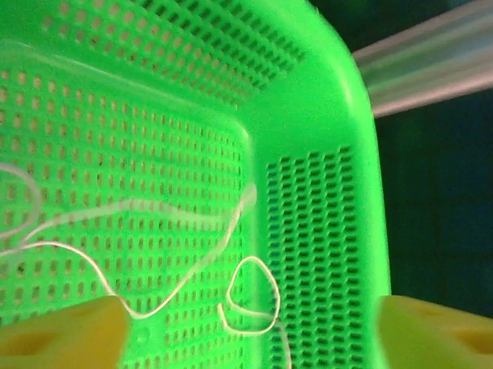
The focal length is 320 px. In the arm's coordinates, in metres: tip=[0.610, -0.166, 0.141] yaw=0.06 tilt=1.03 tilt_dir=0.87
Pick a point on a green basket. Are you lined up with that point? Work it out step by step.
Green basket: at (180, 101)
Spot straight below the gripper: (88, 290)
Offset right in the picture ≈ 0.046 m
Offset up in the picture ≈ 0.124 m
Picture right, in the arm's axes = (cos(yaw), sin(yaw)) = (cos(0.06), sin(0.06)) = (0.998, 0.060)
Picture up, in the arm's axes = (-sin(yaw), cos(yaw)) = (-0.060, 0.998)
Move = offset right * picture right + offset up * picture up = 0.046 * (0.998, 0.060) + 0.124 * (-0.060, 0.998) = (0.038, 0.127) m
Target = tip + move = (0.610, -0.166) + (0.038, 0.127) = (0.648, -0.039) m
Distance to move = sqrt(0.038^2 + 0.127^2) = 0.133 m
Lined up (within 0.02 m)? 0.133 >= 0.02, so no
